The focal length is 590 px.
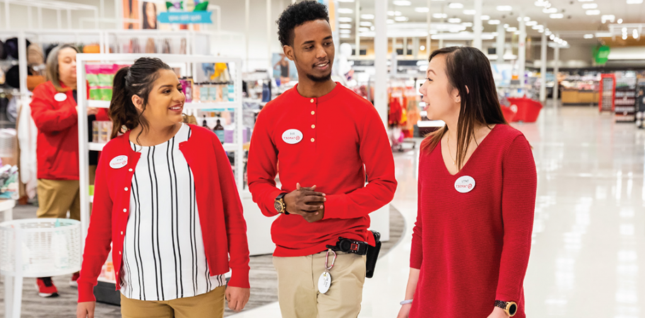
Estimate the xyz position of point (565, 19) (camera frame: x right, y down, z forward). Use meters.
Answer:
(10.94, -6.27, 26.59)

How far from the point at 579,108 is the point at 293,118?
33.8 metres

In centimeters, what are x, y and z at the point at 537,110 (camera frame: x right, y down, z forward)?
(728, -163, 2003)

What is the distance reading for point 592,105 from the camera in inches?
1404

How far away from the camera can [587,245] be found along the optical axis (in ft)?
18.1

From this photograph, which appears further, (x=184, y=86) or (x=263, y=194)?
(x=184, y=86)

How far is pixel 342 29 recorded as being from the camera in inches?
1191

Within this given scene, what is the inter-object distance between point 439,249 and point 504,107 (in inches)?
698

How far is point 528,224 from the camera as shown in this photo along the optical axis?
148 centimetres

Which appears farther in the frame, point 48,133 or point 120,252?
point 48,133

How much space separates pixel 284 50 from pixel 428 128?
11.4 meters

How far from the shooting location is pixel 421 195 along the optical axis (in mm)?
1682

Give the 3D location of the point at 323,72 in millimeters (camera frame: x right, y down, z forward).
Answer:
(3, -267, 1822)

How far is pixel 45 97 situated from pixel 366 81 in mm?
9214

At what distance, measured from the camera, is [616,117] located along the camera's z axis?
21234 millimetres

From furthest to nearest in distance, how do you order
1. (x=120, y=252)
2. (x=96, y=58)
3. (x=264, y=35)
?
(x=264, y=35)
(x=96, y=58)
(x=120, y=252)

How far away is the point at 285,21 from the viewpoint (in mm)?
1884

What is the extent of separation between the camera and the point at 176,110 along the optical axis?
1.87 meters

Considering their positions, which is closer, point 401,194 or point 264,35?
point 401,194

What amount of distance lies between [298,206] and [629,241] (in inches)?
196

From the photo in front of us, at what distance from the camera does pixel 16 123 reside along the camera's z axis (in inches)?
287

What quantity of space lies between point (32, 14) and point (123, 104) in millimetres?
17348

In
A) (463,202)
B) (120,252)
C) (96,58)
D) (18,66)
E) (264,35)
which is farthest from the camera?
(264,35)
